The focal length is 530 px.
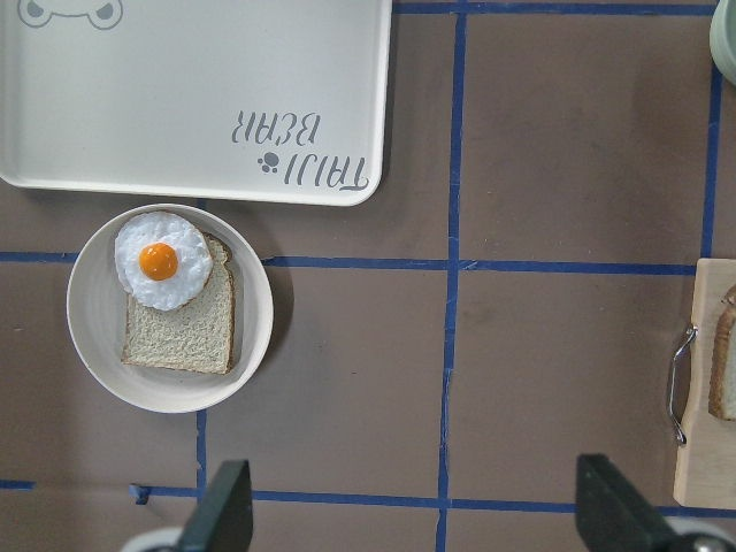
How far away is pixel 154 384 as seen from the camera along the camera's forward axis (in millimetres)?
525

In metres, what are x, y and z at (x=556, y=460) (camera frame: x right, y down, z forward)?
(0.179, 0.186, 0.524)

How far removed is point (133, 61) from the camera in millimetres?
506

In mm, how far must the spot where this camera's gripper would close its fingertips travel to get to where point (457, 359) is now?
367

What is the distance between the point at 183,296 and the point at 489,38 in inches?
14.64

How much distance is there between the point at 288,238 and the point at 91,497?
13.36 inches

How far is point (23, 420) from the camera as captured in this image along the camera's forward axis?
1.781ft

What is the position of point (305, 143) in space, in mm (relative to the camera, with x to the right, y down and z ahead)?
(-66, -123, 506)

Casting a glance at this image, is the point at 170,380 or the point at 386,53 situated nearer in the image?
the point at 386,53

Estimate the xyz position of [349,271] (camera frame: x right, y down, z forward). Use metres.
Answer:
(-0.025, 0.000, 0.516)

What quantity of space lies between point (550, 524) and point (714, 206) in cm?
34.7

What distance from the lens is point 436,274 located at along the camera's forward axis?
1.683ft

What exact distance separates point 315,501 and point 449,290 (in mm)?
253

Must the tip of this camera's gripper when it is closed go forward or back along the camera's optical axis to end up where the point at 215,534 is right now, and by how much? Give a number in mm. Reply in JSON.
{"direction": "back", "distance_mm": 46}

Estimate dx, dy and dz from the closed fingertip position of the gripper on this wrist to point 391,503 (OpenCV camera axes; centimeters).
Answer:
(0.6, 17.2, 37.5)

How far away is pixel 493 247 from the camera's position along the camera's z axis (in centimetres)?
50.8

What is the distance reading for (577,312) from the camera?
511 mm

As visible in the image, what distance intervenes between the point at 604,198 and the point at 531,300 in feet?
0.385

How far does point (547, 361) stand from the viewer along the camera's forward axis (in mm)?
516

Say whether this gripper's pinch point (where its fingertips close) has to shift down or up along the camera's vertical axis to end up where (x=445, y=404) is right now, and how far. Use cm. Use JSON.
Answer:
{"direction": "down", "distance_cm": 7.0}

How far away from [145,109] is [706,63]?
0.527 m

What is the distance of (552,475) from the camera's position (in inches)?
20.68

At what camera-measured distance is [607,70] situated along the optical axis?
49.0 cm

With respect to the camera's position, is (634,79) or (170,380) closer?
(634,79)
